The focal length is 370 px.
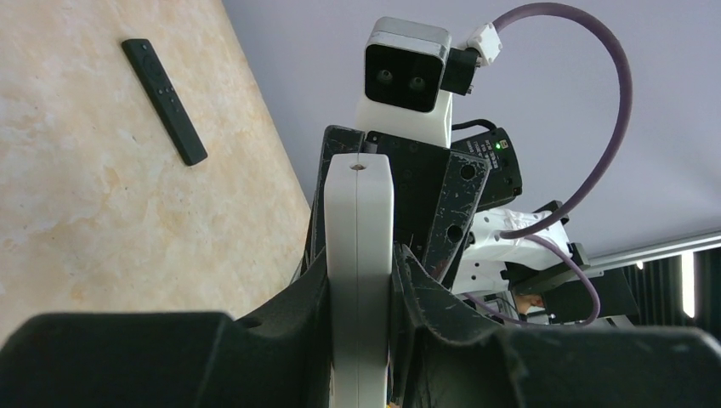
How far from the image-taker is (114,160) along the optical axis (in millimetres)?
351

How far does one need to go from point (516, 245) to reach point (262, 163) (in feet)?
1.462

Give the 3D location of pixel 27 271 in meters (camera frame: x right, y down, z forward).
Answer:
(-0.240, 0.048, 0.257)

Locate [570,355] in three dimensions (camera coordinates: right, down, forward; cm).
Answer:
(1.9, 1.4, 3.4)

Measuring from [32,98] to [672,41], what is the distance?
37.01 inches

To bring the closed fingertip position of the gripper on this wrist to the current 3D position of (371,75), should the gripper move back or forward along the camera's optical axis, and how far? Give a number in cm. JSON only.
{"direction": "forward", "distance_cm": 4.9}

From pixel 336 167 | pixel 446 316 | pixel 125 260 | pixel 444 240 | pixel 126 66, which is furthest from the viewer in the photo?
pixel 126 66

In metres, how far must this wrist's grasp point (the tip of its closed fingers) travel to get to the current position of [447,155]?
0.081

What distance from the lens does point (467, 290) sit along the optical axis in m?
0.518

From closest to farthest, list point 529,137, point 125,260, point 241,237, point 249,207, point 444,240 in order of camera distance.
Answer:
point 444,240
point 125,260
point 241,237
point 249,207
point 529,137

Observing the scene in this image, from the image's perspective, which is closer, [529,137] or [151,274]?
[151,274]

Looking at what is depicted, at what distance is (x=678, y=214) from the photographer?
80.2 centimetres

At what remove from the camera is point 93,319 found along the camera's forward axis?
3.3cm

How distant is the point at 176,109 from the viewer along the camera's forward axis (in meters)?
0.442

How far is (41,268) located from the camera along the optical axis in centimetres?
26.5

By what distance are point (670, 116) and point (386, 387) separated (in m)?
0.880

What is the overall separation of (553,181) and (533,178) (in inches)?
1.80

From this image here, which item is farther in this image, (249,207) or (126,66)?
(249,207)

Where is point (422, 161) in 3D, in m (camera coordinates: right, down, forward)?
(0.031, -0.024, 0.204)

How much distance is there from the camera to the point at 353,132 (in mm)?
197

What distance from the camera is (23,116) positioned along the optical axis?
28.1 cm

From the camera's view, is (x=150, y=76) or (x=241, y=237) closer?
(x=150, y=76)

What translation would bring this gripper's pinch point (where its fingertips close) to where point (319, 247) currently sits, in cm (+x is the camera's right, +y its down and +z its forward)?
(-2.3, 0.2, 2.9)

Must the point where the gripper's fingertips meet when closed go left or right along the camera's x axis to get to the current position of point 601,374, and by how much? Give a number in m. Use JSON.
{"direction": "right", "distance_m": 0.021}

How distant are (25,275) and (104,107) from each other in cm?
17.7

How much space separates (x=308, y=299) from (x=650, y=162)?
2.996 ft

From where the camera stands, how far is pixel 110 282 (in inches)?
12.32
